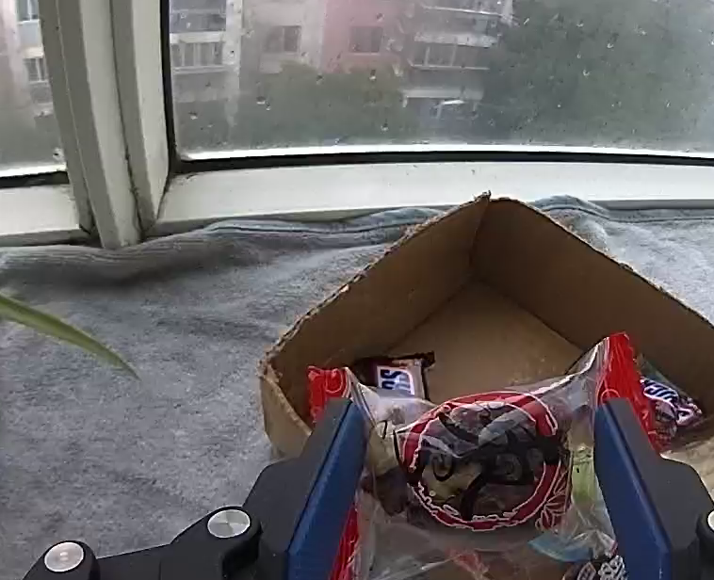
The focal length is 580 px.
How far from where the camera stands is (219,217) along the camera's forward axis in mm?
338

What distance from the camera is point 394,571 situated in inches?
4.94

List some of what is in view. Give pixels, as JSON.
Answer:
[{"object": "clear-and-red wrapped snack", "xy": [479, 456]}]

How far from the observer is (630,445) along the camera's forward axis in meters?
0.089

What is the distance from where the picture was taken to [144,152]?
297 millimetres

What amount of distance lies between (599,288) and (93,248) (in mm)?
284

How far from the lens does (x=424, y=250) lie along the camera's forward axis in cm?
28.0

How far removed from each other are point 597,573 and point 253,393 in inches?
6.88

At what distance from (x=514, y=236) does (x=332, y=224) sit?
4.45 inches

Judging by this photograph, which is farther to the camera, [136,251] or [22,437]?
[136,251]

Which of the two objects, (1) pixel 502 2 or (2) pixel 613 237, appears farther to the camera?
(2) pixel 613 237

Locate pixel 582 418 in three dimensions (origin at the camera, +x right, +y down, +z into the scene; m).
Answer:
(0.046, 0.028, 0.113)

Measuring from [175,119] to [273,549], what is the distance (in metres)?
0.302

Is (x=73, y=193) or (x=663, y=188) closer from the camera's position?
(x=73, y=193)

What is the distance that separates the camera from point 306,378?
0.812 feet

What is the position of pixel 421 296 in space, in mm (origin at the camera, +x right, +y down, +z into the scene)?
(33, 3, 299)

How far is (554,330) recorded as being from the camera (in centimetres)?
31.2

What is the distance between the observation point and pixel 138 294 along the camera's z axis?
1.019 feet
